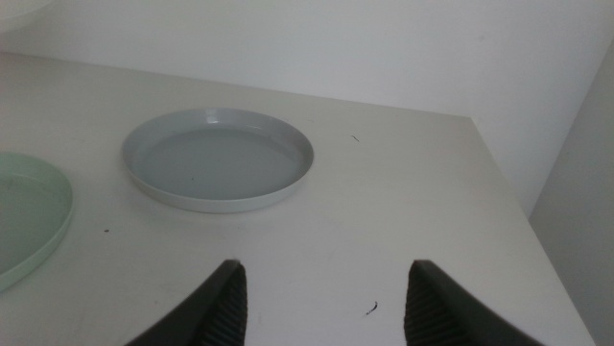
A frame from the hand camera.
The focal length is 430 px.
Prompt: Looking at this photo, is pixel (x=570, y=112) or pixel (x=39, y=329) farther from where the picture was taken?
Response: Pixel (x=570, y=112).

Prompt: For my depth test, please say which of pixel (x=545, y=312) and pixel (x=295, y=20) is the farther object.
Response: Pixel (x=295, y=20).

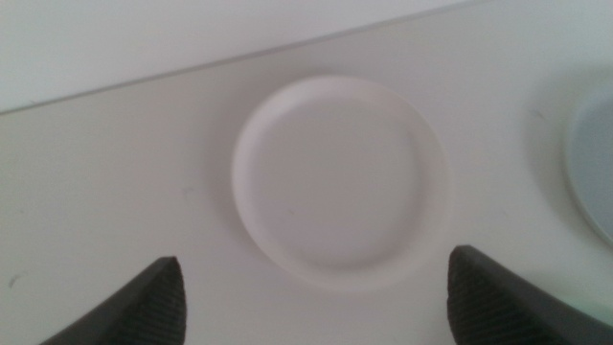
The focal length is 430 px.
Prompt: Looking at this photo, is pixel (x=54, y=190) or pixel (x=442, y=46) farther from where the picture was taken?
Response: Pixel (x=442, y=46).

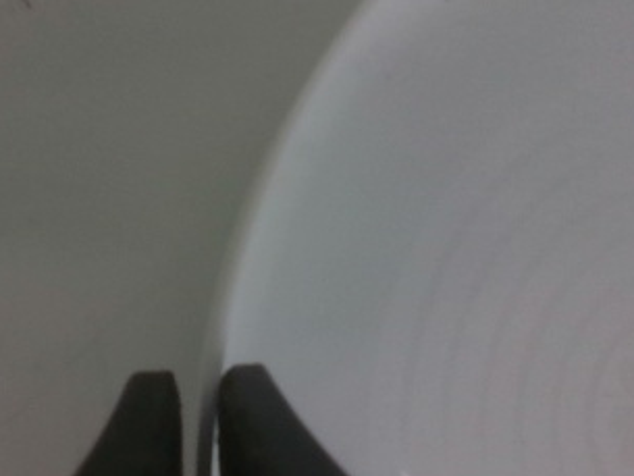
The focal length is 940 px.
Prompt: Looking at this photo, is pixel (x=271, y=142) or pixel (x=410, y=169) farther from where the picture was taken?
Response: Pixel (x=271, y=142).

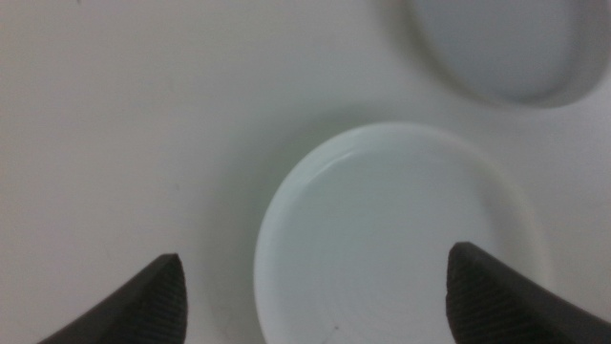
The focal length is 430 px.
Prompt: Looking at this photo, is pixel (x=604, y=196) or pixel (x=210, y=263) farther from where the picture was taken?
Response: Pixel (x=604, y=196).

